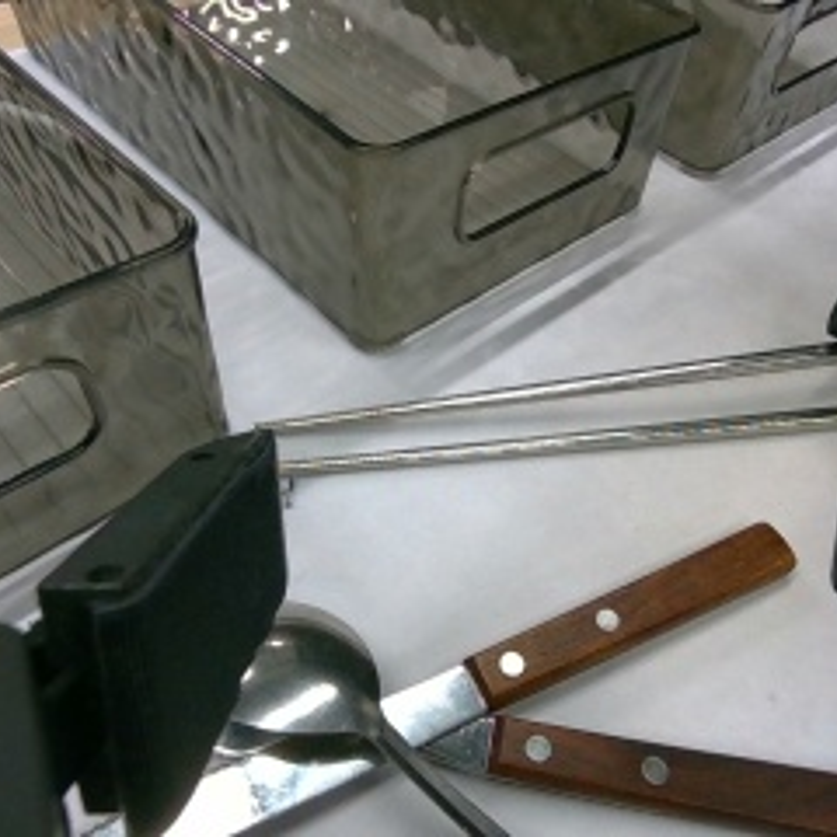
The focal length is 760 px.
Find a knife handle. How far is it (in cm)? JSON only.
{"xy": [608, 626], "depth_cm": 18.8}
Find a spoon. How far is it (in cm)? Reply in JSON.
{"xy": [308, 688], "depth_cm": 16.7}
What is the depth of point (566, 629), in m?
0.186
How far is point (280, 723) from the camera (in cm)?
16.2
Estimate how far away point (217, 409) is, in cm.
20.6
